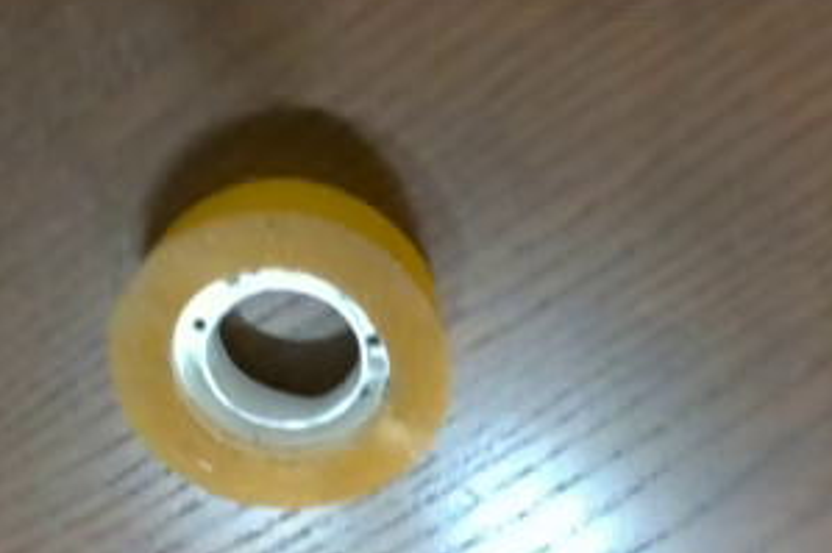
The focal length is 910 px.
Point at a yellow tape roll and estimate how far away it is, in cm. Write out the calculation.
Pixel: (288, 451)
Endpoints: (112, 368), (440, 321)
Size in the image = √((440 − 112)² + (368 − 321)²) = 331 px
True size ≈ 5.4 cm
Distance from the camera = focal length × true size / size in the image = 910 × 5.4 / 331 = 14.8 cm
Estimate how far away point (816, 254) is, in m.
0.164
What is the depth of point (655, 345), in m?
0.170
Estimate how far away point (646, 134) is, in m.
0.154
